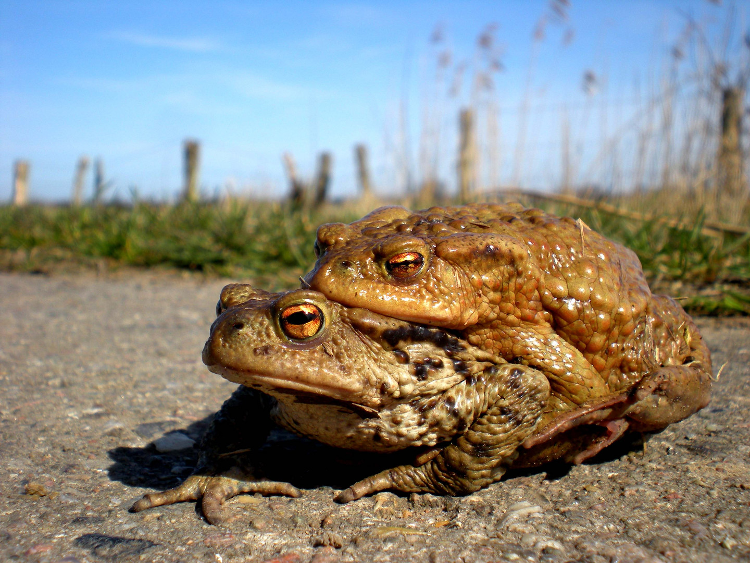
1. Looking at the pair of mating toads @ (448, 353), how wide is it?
5.7 cm.
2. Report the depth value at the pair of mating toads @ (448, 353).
16.8 cm.
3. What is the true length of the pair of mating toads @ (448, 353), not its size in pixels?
9.5 cm.
